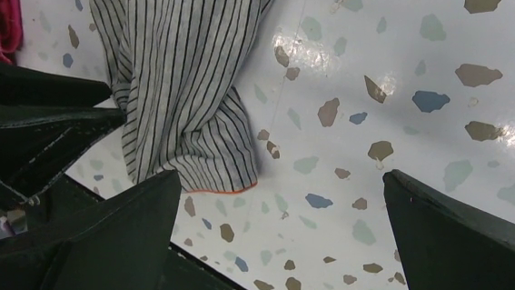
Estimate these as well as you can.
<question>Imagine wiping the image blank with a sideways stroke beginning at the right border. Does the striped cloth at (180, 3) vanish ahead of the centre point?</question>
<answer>No</answer>
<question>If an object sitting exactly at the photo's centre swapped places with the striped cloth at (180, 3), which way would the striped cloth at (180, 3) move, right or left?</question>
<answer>Right</answer>
